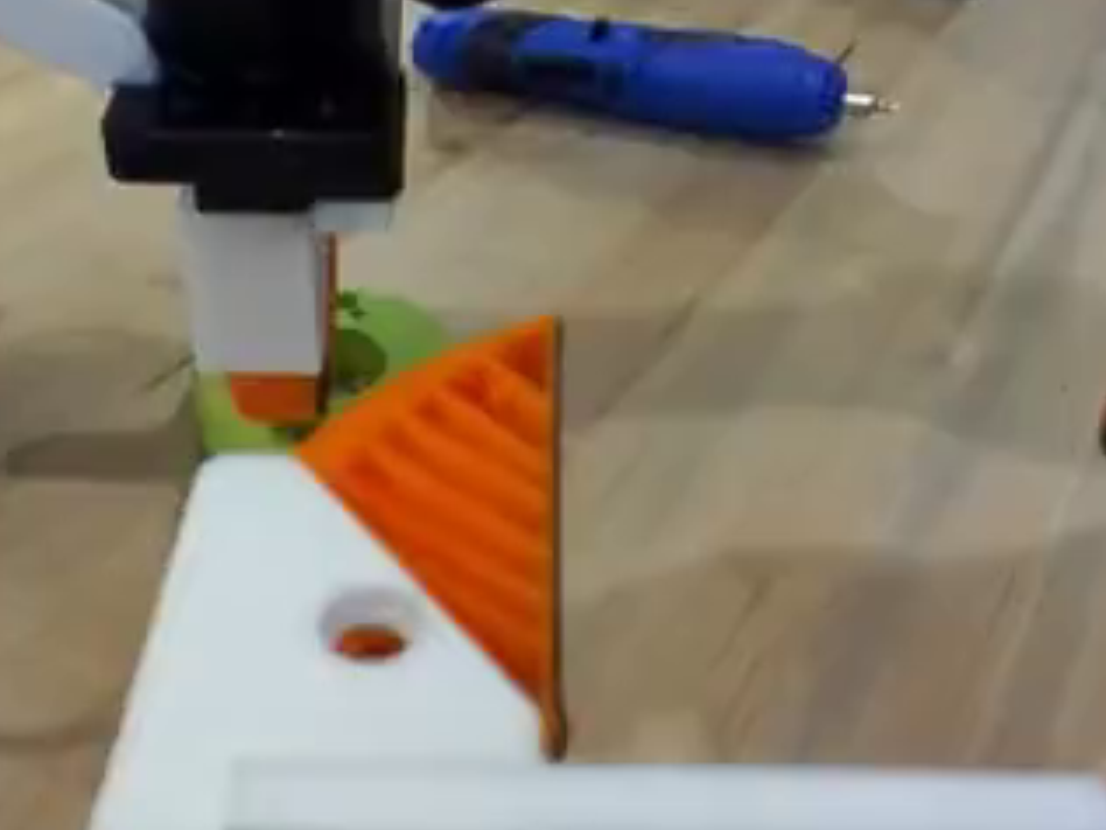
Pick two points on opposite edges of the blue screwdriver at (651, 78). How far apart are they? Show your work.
True span: about 4.3 cm
Endpoints: (646, 122), (658, 29)
Span in pixels = sqrt((658 - 646)^2 + (122 - 29)^2) = 94 px
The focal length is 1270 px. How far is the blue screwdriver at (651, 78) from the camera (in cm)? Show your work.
Distance = focal length * true span / span in pixels = 1270 * 4.3 / 94 = 58.1 cm
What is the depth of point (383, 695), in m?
0.126
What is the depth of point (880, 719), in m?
0.343
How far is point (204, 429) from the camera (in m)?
0.400
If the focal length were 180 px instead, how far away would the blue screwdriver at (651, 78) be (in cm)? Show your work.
Distance = focal length * true span / span in pixels = 180 * 4.3 / 94 = 8.2 cm
